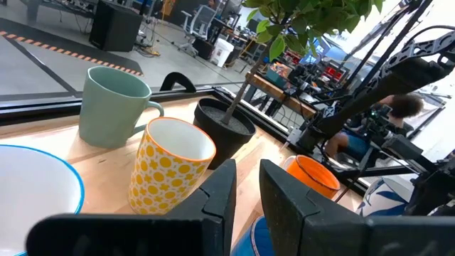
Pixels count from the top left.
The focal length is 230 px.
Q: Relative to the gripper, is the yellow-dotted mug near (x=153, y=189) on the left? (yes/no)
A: Yes.
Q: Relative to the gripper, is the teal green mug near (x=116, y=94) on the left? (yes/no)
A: Yes.
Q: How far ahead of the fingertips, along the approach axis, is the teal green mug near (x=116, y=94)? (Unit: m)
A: The teal green mug near (x=116, y=94) is 0.201 m ahead.
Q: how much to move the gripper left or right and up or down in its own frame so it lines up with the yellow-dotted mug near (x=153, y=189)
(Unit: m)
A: To line the gripper up with the yellow-dotted mug near (x=153, y=189) in its own frame, it should move 0.094 m to the left and 0.093 m down.
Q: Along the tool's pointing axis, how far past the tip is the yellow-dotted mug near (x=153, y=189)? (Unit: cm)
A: 11.9 cm along the approach axis.
